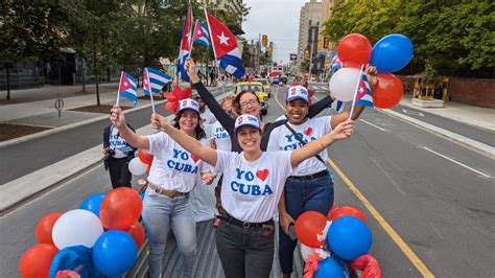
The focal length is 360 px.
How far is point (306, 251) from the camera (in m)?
3.372
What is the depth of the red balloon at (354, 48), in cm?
328.5
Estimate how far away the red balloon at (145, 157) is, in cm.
473.4
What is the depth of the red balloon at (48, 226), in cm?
309.8
